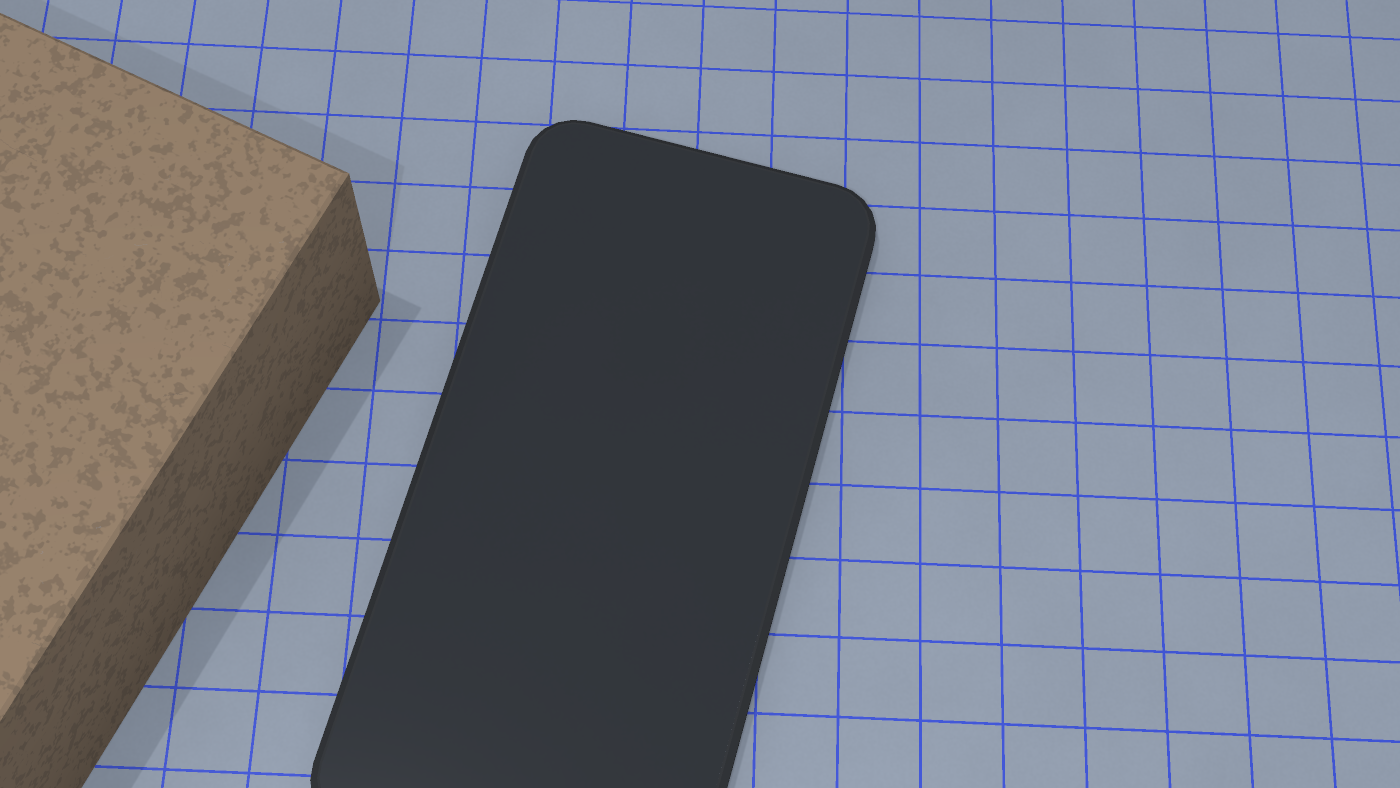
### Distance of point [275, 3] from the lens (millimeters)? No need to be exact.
497 mm

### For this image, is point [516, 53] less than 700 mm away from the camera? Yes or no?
yes

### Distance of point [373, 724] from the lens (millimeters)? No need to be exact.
425 mm

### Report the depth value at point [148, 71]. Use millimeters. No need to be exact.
489 mm

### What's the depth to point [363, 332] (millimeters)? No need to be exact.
466 mm

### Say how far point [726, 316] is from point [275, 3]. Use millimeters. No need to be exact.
129 mm

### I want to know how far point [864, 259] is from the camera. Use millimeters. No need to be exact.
468 mm

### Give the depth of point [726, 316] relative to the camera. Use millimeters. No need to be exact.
461 mm

